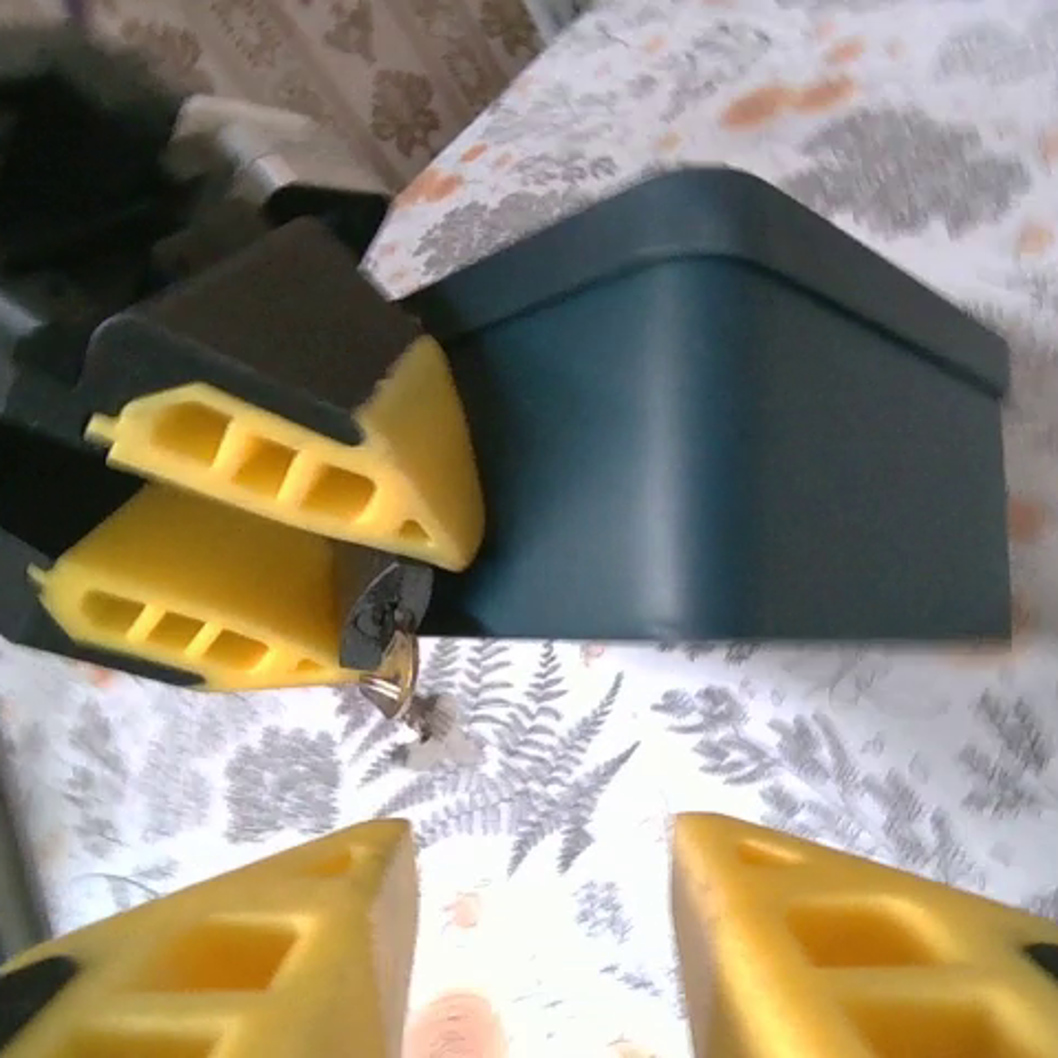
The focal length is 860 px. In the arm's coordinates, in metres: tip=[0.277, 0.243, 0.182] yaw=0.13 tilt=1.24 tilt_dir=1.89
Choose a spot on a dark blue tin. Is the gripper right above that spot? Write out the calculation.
Dark blue tin: pixel (748, 441)
Spot straight below the gripper: below the image
Offset right in the image ≈ 0.030 m
Offset up in the image ≈ 0.064 m
Image right, in the arm's axes = (cos(yaw), sin(yaw)) = (cos(0.13), sin(0.13)) = (0.992, 0.130)
Image up, in the arm's axes = (-sin(yaw), cos(yaw)) = (-0.130, 0.992)
Move = offset right * image right + offset up * image up = 0.030 * (0.992, 0.130) + 0.064 * (-0.130, 0.992) = (0.021, 0.067) m
New position = tip + move = (0.277, 0.243) + (0.021, 0.067) = (0.298, 0.310) m
Distance to move = sqrt(0.021^2 + 0.067^2) = 0.070 m
Lined up (within 0.02 m)? 0.070 >= 0.02, so no
